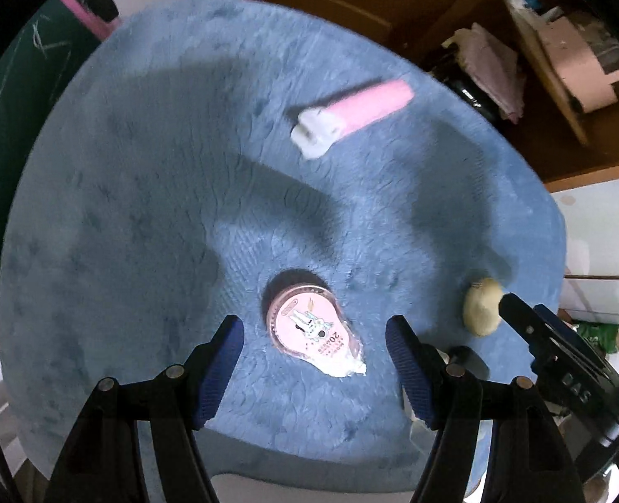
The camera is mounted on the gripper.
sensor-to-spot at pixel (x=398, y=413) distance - 0.172 metres.
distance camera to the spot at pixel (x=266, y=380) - 0.152 metres.
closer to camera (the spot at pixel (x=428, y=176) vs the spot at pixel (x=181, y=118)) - The spot at pixel (x=181, y=118).
